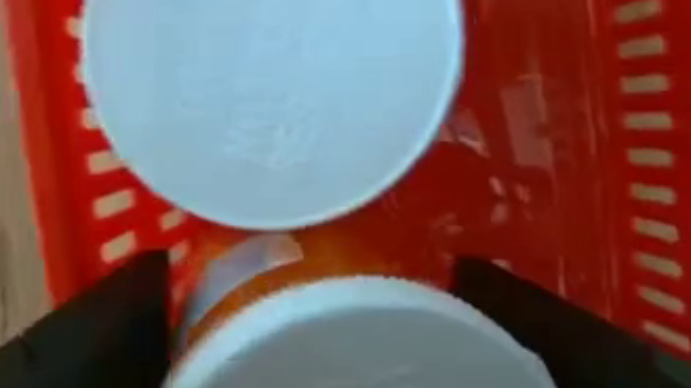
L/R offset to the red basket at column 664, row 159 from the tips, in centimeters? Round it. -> right: 7
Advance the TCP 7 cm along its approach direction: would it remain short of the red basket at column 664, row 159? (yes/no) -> No.
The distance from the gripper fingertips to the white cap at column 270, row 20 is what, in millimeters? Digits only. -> 49
